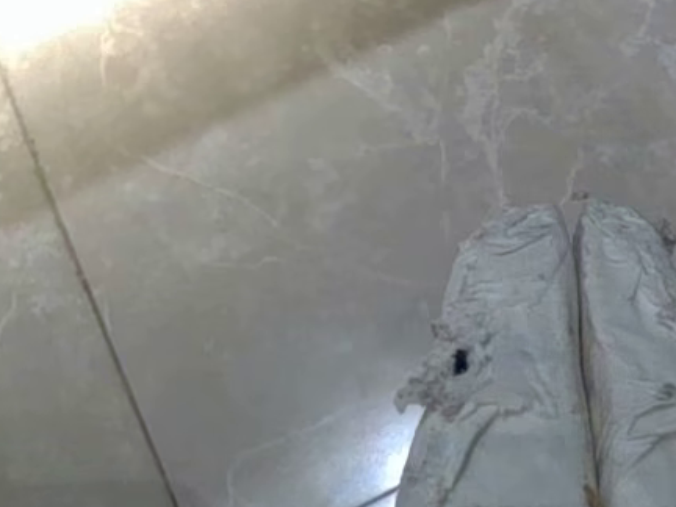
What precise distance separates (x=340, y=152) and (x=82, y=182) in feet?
0.718

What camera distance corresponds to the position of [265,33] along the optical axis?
35.86 inches

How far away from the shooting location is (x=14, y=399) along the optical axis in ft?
2.706

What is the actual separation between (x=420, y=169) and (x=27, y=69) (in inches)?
14.44

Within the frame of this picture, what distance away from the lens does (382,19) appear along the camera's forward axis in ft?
2.937

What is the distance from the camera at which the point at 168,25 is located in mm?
933

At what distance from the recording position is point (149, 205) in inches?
34.17

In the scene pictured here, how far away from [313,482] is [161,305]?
0.630 feet

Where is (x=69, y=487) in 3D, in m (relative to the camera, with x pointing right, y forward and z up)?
(-0.199, 0.789, -0.177)

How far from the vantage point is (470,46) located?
870 mm

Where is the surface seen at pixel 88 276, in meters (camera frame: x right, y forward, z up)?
(-0.198, 0.854, -0.019)

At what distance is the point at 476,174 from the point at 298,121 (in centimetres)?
16.0

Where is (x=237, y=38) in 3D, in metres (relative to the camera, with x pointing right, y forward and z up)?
(-0.084, 0.915, 0.188)

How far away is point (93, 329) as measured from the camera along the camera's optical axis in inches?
32.89

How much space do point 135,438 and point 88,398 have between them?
5.2 centimetres

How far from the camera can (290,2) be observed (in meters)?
0.919

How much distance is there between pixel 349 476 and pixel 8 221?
36.5 centimetres

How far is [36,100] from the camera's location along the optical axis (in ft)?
3.043
